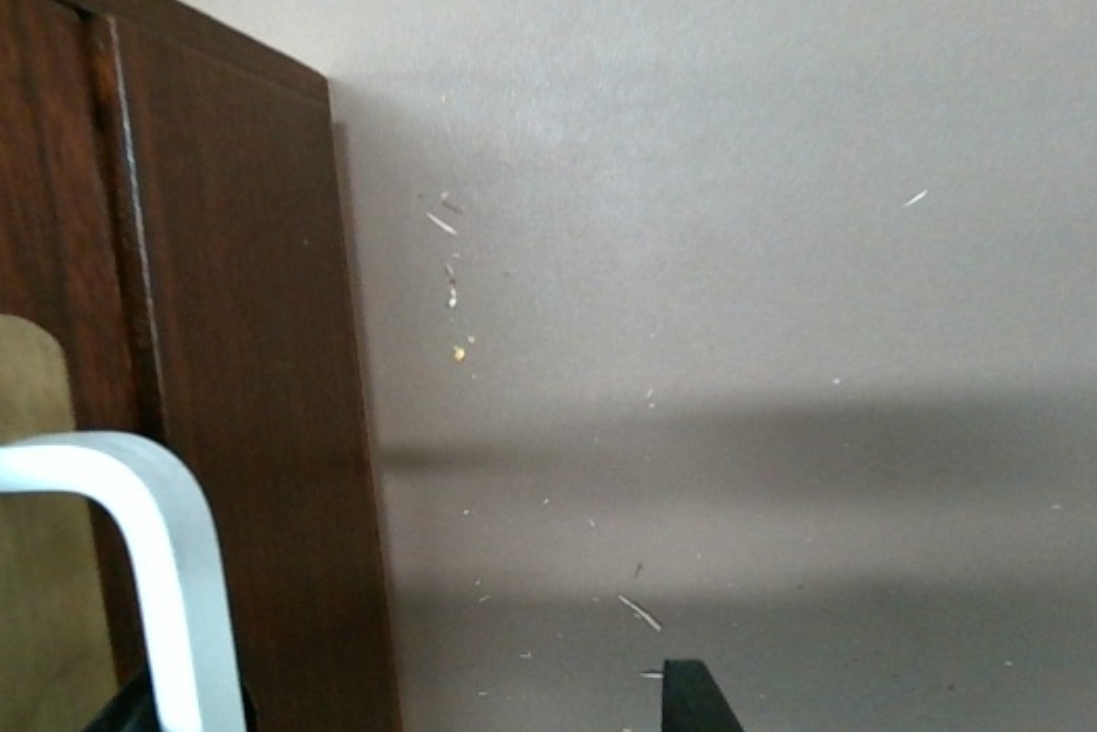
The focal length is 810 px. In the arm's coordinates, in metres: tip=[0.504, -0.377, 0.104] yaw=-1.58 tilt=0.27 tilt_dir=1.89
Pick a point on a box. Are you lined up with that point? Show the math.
Box: pixel (241, 456)
Where the gripper would land: (530, 512)
Offset right in the image ~ -0.055 m
Offset up in the image ~ 0.039 m
Image right, in the arm's axes = (cos(yaw), sin(yaw)) = (cos(-1.58), sin(-1.58)) = (-0.009, -1.000)
Image up, in the arm's axes = (-sin(yaw), cos(yaw)) = (1.000, -0.009)
Move = offset right * image right + offset up * image up = -0.055 * (-0.009, -1.000) + 0.039 * (1.000, -0.009) = (0.039, 0.055) m
Goal = tip + move = (0.504, -0.377) + (0.039, 0.055) = (0.543, -0.322) m
Length of the move = sqrt(0.039**2 + 0.055**2) = 0.067 m
Lined up (within 0.02 m)? 0.067 >= 0.02, so no
